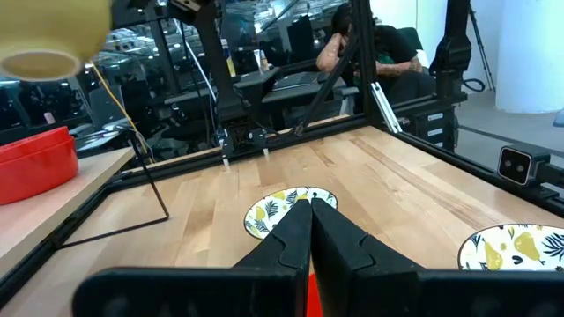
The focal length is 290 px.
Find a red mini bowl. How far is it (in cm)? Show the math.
Position in the image: (33, 173)
Edges: (30, 154), (43, 191)
Apparent size = sqrt((43 - 30)^2 + (191 - 154)^2) = 39 px
Physical size: about 4.5 cm
Distance = focal length * physical size / apparent size = 290 * 4.5 / 39 = 33.5 cm
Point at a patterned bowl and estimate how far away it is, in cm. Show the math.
Position in the image: (267, 211)
Edges: (244, 225), (328, 191)
Apparent size = sqrt((328 - 244)^2 + (225 - 191)^2) = 91 px
Physical size: about 12.2 cm
Distance = focal length * physical size / apparent size = 290 * 12.2 / 91 = 38.9 cm
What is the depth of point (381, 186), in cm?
47.8
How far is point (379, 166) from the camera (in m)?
0.547
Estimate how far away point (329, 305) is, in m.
0.078
